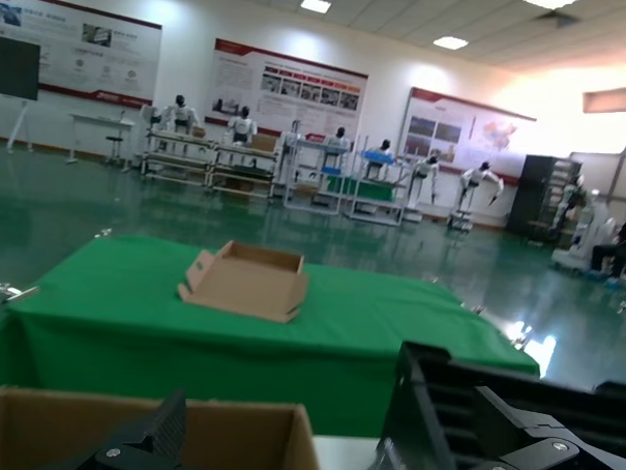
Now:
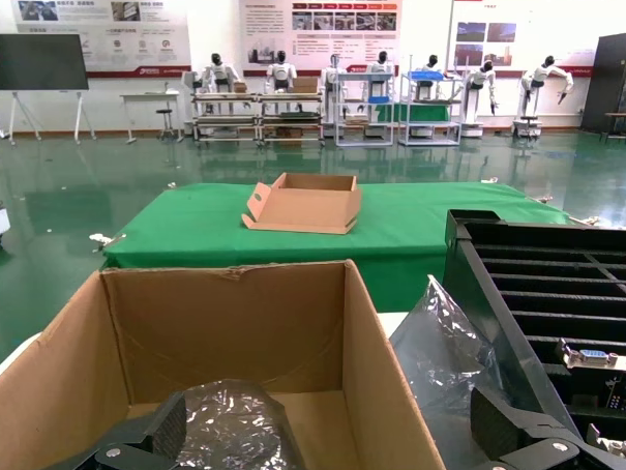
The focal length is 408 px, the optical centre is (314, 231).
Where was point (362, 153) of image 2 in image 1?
[307, 218]
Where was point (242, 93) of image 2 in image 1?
[199, 138]
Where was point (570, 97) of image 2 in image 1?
[499, 201]
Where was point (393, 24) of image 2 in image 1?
[354, 105]
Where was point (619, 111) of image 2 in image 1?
[538, 221]
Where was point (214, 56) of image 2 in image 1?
[179, 97]
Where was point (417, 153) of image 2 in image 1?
[359, 227]
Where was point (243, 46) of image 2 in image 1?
[209, 93]
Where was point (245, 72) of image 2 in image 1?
[206, 119]
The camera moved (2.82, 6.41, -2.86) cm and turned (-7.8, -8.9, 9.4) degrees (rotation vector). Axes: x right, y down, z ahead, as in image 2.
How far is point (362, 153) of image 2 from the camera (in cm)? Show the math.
Match in image 1: (307, 218)
Lens distortion: small
Corrected for the turn = (307, 218) rotated by (7.8, 8.9, -9.4) degrees = (364, 158)
Shift in y = 158 - 153 = 5 px, too small to triangulate
Estimated depth: about 536.4 cm
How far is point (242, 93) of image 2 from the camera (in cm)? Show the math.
Match in image 1: (199, 138)
Lens distortion: small
Corrected for the turn = (199, 138) rotated by (7.8, 8.9, -9.4) degrees = (244, 97)
Shift in y = 97 - 93 = 4 px, too small to triangulate
Estimated depth: about 575.9 cm
